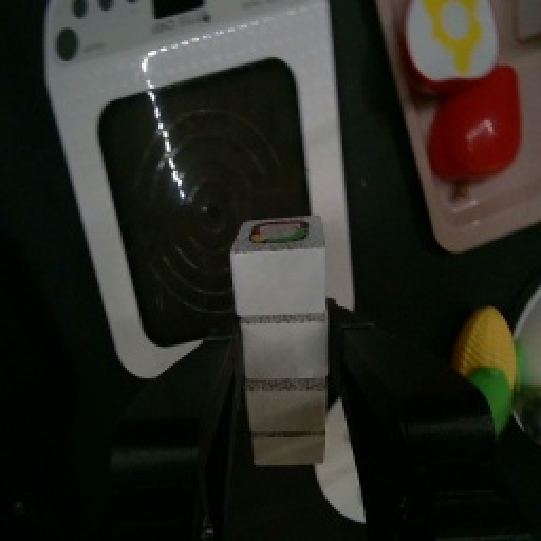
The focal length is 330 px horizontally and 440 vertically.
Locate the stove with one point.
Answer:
(187,187)

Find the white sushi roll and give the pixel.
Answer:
(282, 339)

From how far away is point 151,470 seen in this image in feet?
0.228

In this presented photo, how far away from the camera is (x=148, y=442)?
71 millimetres
